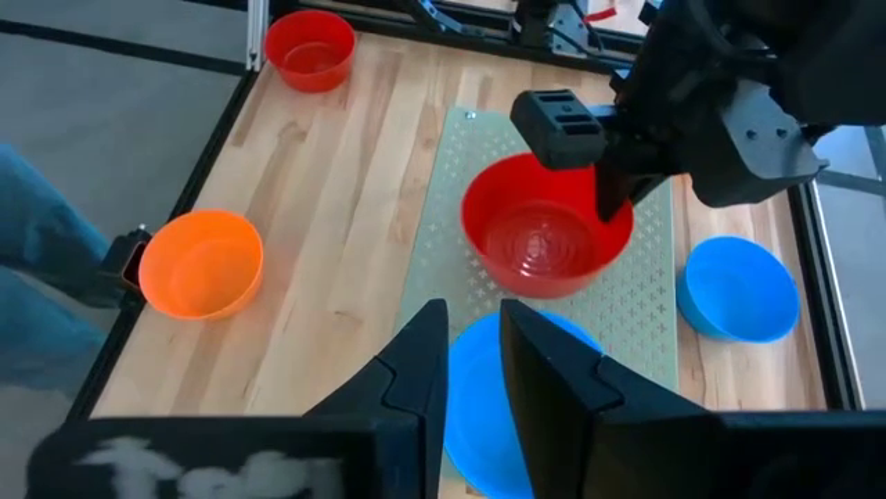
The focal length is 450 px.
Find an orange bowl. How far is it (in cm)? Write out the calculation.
Position in the image: (204, 254)
Endpoints: (200, 211), (200, 319)
Span in pixels = 319 - 211 = 108 px
Physical span: about 11.3 cm
Depth = focal length * physical span / span in pixels = 450 * 11.3 / 108 = 47.1 cm
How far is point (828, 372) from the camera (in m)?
0.480
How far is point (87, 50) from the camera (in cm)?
168.5
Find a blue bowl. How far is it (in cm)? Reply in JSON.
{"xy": [737, 289], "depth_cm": 51.5}
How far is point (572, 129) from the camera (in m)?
0.241
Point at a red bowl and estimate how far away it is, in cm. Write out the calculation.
Position in the image: (312, 39)
Endpoints: (266, 51), (353, 51)
Span in pixels = 353 - 266 = 87 px
Physical span: about 11.4 cm
Depth = focal length * physical span / span in pixels = 450 * 11.4 / 87 = 59.0 cm
